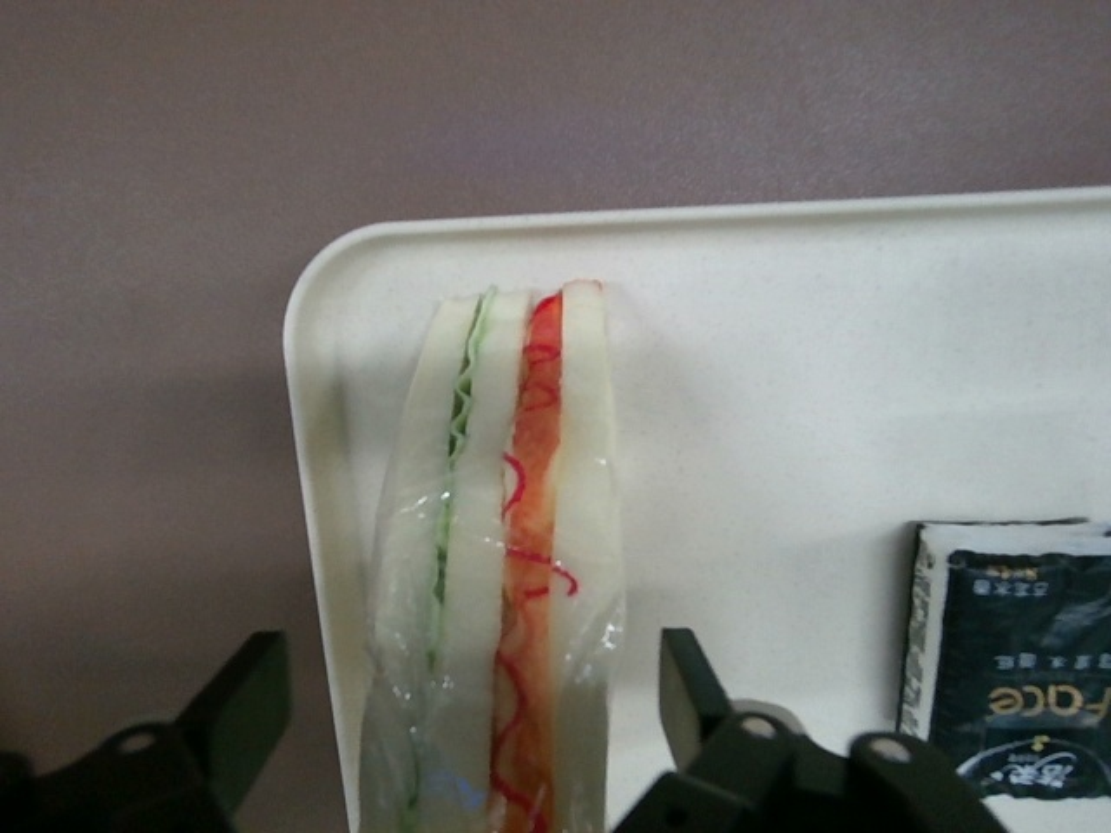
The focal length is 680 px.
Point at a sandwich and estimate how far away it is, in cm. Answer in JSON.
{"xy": [502, 556], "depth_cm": 13.7}
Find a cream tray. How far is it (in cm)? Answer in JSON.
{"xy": [782, 346], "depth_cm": 19.2}
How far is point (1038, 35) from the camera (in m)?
0.173
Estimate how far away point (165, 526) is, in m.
0.220
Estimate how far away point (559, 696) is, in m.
0.130
